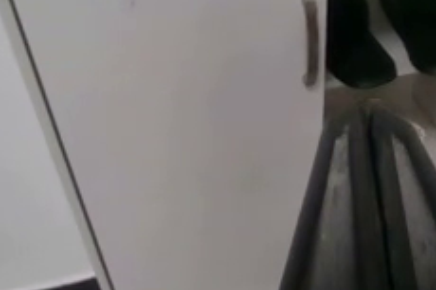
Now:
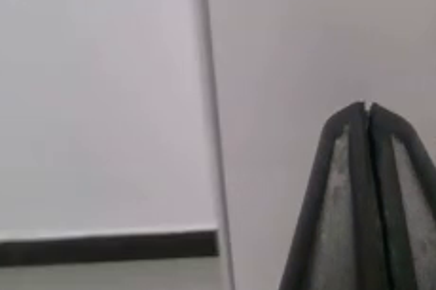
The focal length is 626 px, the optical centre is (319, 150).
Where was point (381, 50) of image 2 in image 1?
[238, 75]
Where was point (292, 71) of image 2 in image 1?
[145, 111]
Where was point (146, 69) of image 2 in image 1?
[0, 119]
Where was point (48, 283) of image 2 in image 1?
out of view
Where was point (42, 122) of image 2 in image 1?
out of view
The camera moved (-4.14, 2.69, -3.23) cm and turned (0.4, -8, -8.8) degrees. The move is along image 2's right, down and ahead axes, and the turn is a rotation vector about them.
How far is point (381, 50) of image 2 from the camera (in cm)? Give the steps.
Match in image 1: (238, 75)
Lens distortion: small
With the camera's turn undone = (238, 75) rotated by (-0.4, 8, 8.8) degrees = (338, 75)
Disparity in x = 338 - 381 = -43 px
Pixels from centre = 338 - 319 = 19 px
Depth = (focal length × move right - pixels from centre × move ahead) / disparity = (626 × (-4.14) - 19 × (-3.23)) / (-43) = (-2591.64 - (-61.37)) / (-43) = -2530.27 / (-43) = 58.8 cm
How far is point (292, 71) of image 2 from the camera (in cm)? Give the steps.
Match in image 1: (145, 111)
Lens distortion: small
With the camera's turn undone = (145, 111) rotated by (-0.4, 8, 8.8) degrees = (243, 98)
Disparity in x = 243 - 292 = -49 px
Pixels from centre = 243 - 319 = -76 px
Depth = (focal length × move right - pixels from centre × move ahead) / disparity = (626 × (-4.14) - (-76) × (-3.23)) / (-49) = (-2591.64 - 245.48) / (-49) = -2837.12 / (-49) = 57.9 cm
